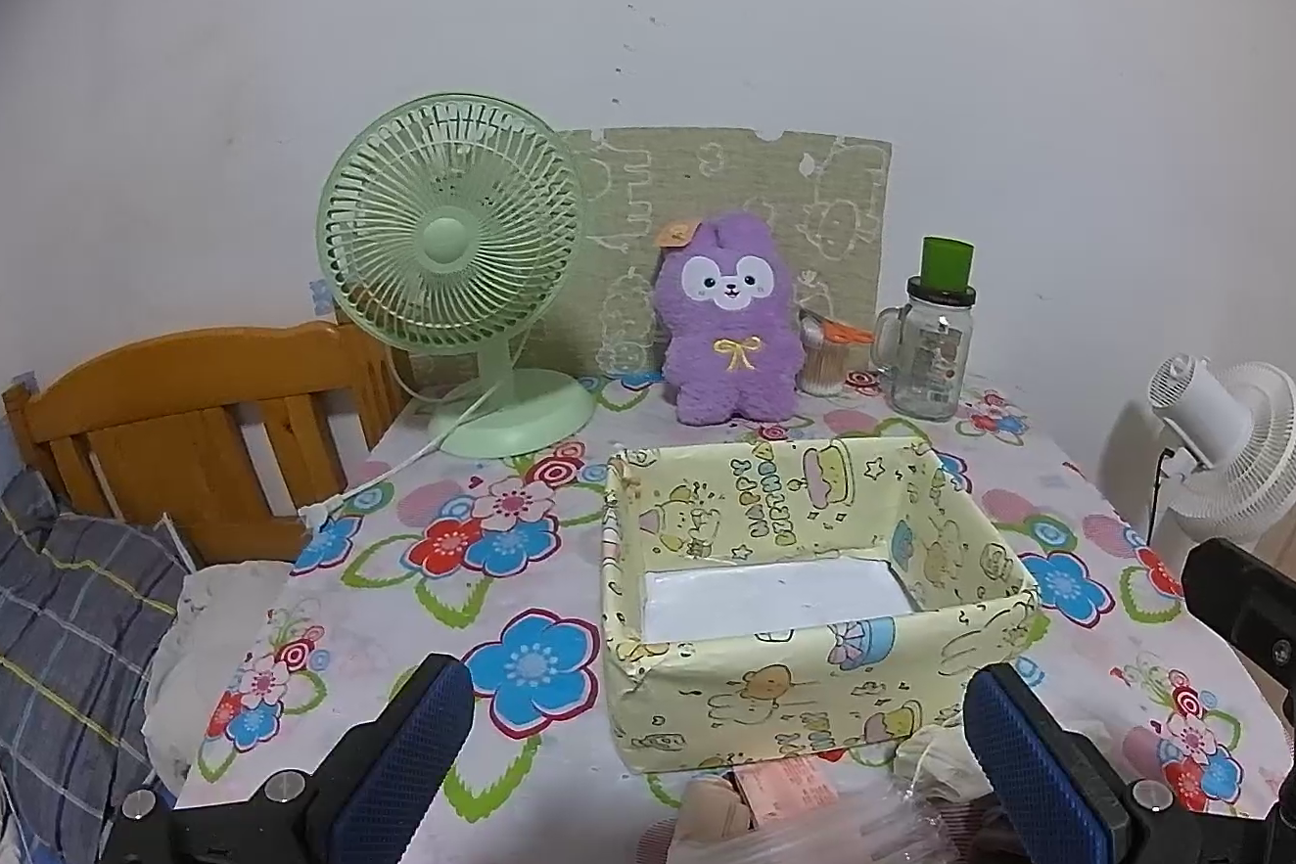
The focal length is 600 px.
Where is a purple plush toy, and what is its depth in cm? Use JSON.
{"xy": [722, 292], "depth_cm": 56.3}
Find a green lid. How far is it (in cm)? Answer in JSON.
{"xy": [946, 261], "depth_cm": 53.1}
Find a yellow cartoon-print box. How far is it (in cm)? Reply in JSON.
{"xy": [707, 703], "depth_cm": 23.6}
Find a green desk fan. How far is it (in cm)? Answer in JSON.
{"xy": [451, 212], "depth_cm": 37.3}
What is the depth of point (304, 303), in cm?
58.9
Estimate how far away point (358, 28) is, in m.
0.42
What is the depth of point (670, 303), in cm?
57.6
